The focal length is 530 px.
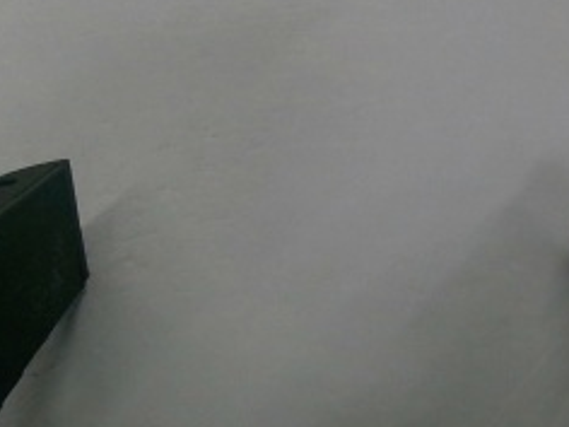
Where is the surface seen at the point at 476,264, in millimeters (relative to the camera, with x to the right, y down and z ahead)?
(36, 10, 99)

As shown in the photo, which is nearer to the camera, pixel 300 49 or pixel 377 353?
pixel 377 353

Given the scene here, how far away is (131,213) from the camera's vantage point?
4.04 inches

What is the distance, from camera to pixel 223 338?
94 mm

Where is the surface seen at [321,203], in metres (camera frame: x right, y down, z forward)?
(0.007, -0.002, 0.103)

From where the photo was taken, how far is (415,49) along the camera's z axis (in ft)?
0.385

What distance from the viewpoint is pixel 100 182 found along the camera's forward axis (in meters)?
0.105

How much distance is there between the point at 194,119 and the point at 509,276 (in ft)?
0.231

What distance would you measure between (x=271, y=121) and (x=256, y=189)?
0.052 ft

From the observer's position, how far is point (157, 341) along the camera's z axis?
0.307ft

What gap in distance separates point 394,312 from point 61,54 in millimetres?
90

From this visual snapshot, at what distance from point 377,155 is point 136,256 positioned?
5.2 cm

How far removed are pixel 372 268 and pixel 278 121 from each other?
0.120ft

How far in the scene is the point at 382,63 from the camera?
4.56 inches

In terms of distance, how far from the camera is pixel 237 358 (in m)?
0.092

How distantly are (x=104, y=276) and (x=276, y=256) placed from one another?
0.104 feet

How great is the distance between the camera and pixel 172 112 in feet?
0.364

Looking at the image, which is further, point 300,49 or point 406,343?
point 300,49

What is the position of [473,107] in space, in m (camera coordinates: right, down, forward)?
(0.041, -0.023, 0.112)

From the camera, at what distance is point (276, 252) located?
0.100 metres

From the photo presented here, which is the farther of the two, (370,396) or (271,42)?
(271,42)
